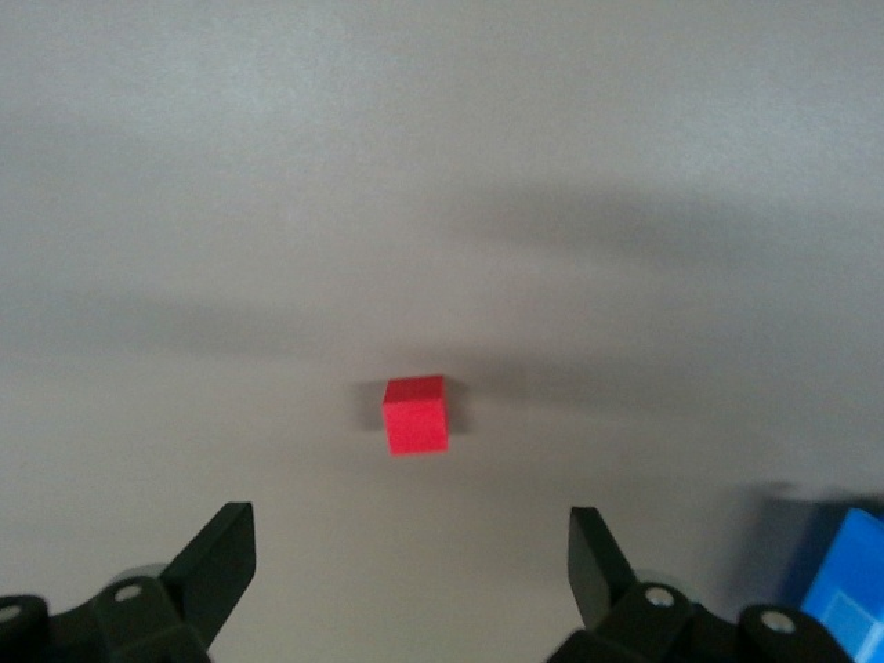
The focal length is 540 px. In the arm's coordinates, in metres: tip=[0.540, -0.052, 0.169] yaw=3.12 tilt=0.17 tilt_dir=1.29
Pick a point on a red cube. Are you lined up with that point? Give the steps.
Red cube: at (416, 420)
Going straight down, the gripper lands at: (438, 389)
Offset right in the image ≈ -0.012 m
Offset up in the image ≈ -0.016 m
Image right, in the arm's axes = (cos(yaw), sin(yaw)) = (cos(3.12), sin(3.12)) = (-1.000, 0.022)
Image up, in the arm's axes = (-sin(yaw), cos(yaw)) = (-0.022, -1.000)
Move = offset right × image right + offset up × image up = -0.012 × (-1.000, 0.022) + (-0.016) × (-0.022, -1.000) = (0.012, 0.016) m
New position = tip + move = (0.540, -0.052) + (0.012, 0.016) = (0.552, -0.036) m
Length of the move = √(0.012² + 0.016²) = 0.02000 m
Lined up (within 0.02 m)? 0.02000 ≥ 0.02, so no
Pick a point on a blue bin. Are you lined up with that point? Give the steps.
Blue bin: at (846, 597)
Going straight down, the gripper lands at: (438, 389)
Offset right in the image ≈ 0.236 m
Offset up in the image ≈ -0.126 m
Image right, in the arm's axes = (cos(yaw), sin(yaw)) = (cos(3.12), sin(3.12)) = (-1.000, 0.022)
Image up, in the arm's axes = (-sin(yaw), cos(yaw)) = (-0.022, -1.000)
Move = offset right × image right + offset up × image up = 0.236 × (-1.000, 0.022) + (-0.126) × (-0.022, -1.000) = (-0.233, 0.131) m
New position = tip + move = (0.540, -0.052) + (-0.233, 0.131) = (0.307, 0.079) m
Length of the move = √((-0.233)² + 0.131²) = 0.267 m
Lined up (within 0.02 m)? 0.267 ≥ 0.02, so no
